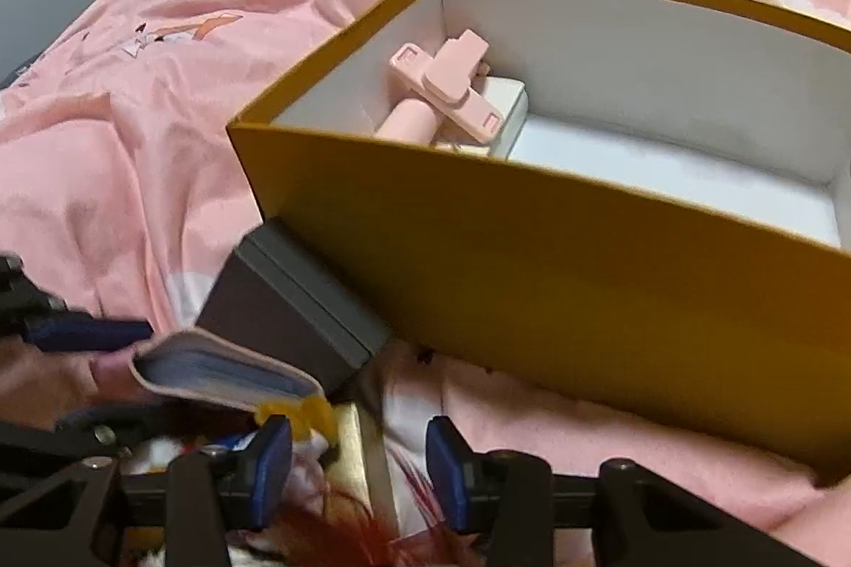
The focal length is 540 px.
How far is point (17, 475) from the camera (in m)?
0.13
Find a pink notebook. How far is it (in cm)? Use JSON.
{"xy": [226, 377], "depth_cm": 19.4}
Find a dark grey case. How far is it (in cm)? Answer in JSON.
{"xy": [291, 311], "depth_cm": 21.3}
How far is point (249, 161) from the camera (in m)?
0.22
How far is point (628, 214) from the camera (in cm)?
14.1
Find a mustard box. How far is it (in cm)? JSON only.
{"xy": [621, 305], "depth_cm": 16.7}
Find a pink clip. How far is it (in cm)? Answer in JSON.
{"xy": [442, 81], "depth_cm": 28.3}
